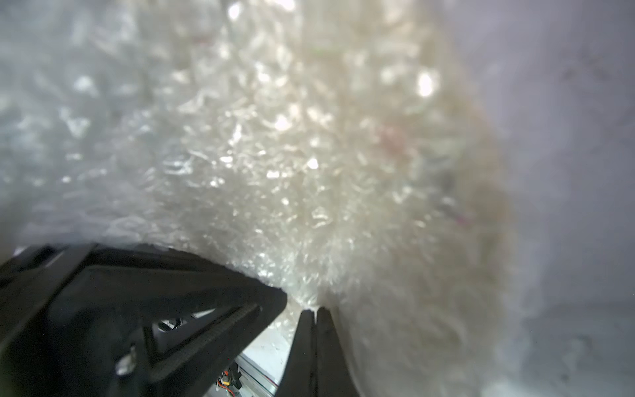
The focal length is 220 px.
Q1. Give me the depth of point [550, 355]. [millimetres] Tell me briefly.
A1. The range from the camera to point [550, 355] is 64 millimetres.

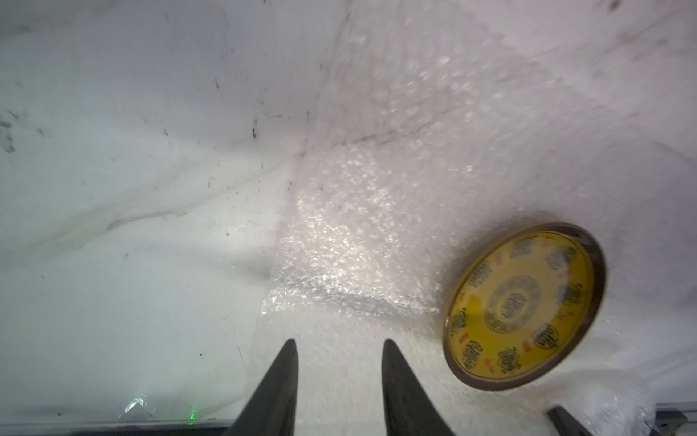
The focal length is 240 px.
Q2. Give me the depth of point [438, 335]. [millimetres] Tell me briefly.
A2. The range from the camera to point [438, 335] is 221 millimetres.

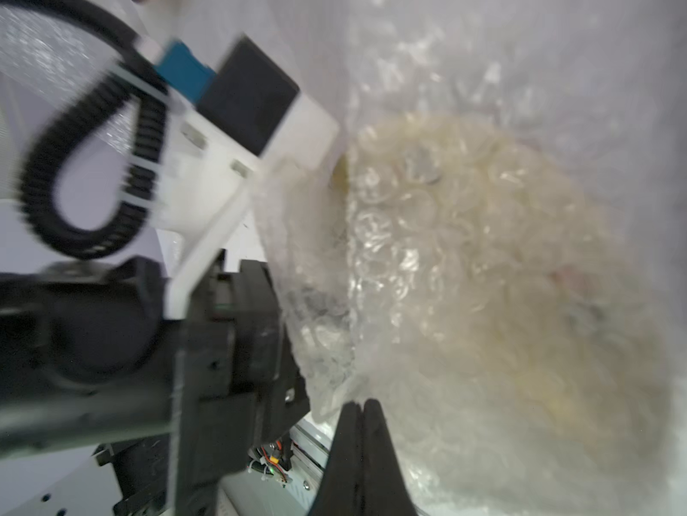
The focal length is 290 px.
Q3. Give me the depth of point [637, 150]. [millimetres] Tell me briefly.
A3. The range from the camera to point [637, 150] is 87 millimetres.

